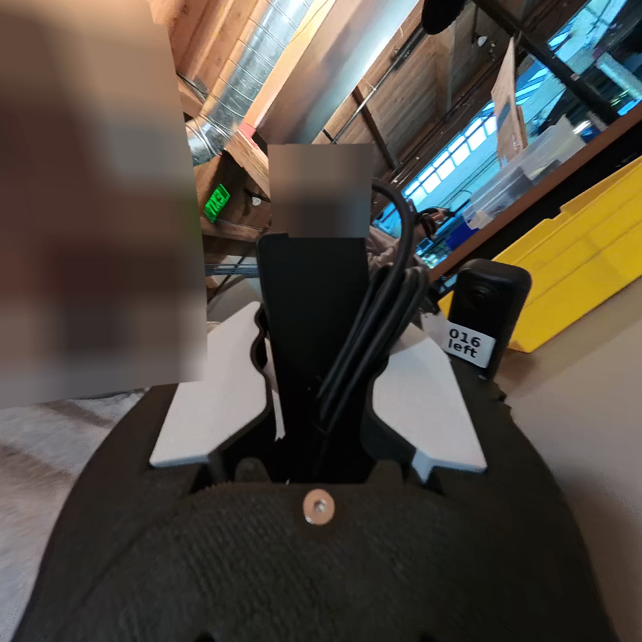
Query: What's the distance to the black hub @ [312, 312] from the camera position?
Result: ~105 mm
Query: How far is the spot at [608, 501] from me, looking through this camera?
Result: ~144 mm
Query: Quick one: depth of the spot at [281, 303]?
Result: ~105 mm
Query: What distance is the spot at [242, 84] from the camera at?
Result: ~1813 mm
